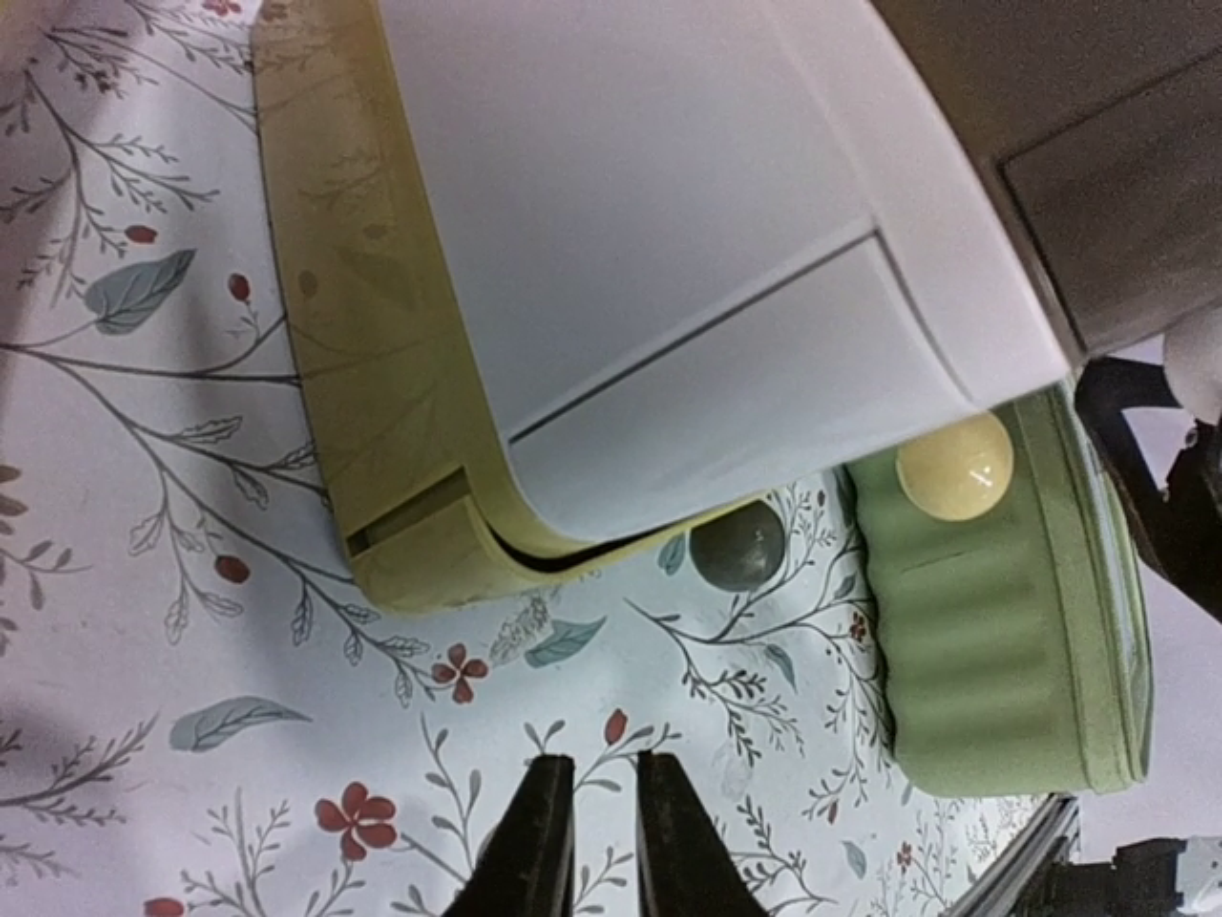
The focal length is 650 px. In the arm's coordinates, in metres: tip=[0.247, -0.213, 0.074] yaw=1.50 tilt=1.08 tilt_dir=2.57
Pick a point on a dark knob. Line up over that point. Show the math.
Dark knob: pixel (736, 545)
Spot straight below the gripper: (414, 756)
Offset right in the picture ≈ 0.070 m
Offset up in the picture ≈ 0.059 m
Picture right, in the arm's axes = (cos(yaw), sin(yaw)) = (cos(1.50), sin(1.50)) = (0.071, 0.997)
Picture up, in the arm's axes = (-sin(yaw), cos(yaw)) = (-0.997, 0.071)
Move = offset right · picture right + offset up · picture up = 0.070 · (0.071, 0.997) + 0.059 · (-0.997, 0.071) = (-0.054, 0.074) m
Target = tip + move = (0.247, -0.213) + (-0.054, 0.074) = (0.193, -0.139) m
Distance to move = √((-0.054)² + 0.074²) = 0.092 m
Already lined up (within 0.02 m)? 0.092 ≥ 0.02, so no
